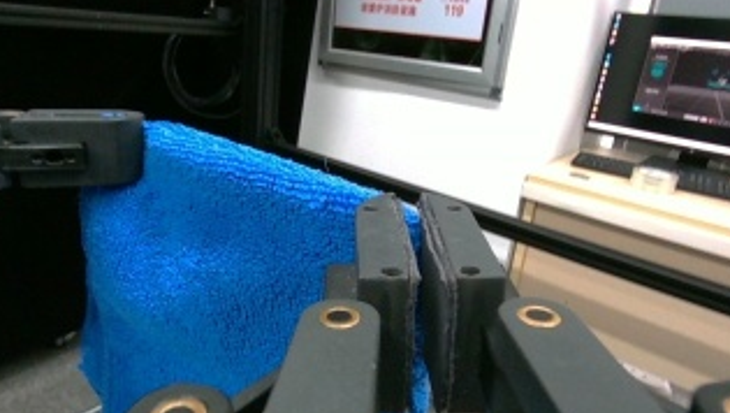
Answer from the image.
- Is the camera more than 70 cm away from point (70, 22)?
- yes
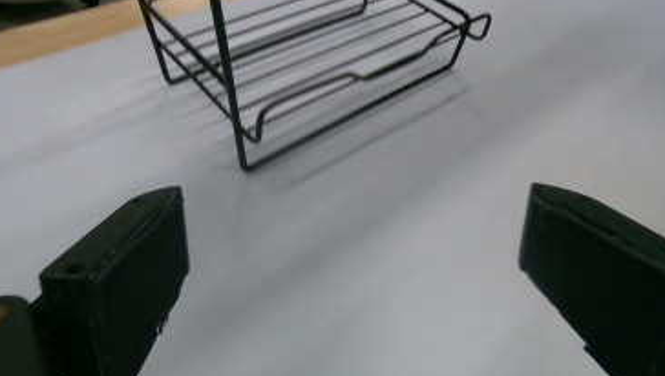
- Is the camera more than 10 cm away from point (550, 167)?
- yes
